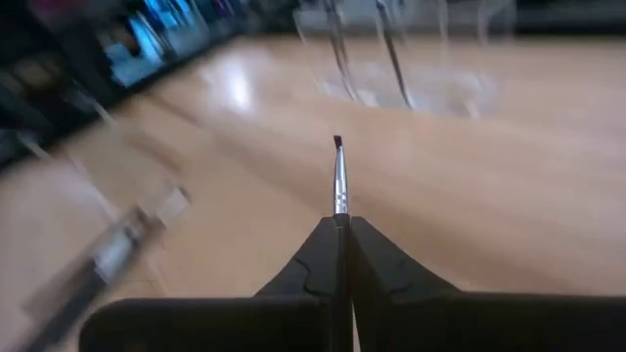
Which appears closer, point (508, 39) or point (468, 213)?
point (468, 213)

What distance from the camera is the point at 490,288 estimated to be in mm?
157

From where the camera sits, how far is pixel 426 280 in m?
0.065

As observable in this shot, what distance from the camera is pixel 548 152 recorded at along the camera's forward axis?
209mm

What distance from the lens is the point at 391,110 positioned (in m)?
0.299

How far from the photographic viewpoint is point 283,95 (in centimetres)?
39.7

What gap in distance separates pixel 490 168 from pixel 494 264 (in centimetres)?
7.5

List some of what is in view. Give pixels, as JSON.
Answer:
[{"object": "silvery ferrule", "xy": [340, 196]}]

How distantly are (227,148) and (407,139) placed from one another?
186mm

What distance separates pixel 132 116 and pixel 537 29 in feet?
1.822

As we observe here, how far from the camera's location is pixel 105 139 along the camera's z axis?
471mm

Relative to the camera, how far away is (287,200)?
0.819 feet

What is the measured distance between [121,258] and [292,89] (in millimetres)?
264

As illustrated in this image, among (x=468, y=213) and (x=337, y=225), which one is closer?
(x=337, y=225)

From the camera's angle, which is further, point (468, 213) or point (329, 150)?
point (329, 150)

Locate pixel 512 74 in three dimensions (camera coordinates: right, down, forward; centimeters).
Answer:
(18.2, -9.3, 28.4)

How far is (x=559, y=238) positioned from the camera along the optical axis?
0.165m

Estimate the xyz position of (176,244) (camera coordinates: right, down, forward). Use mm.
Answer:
(-105, 53, 250)
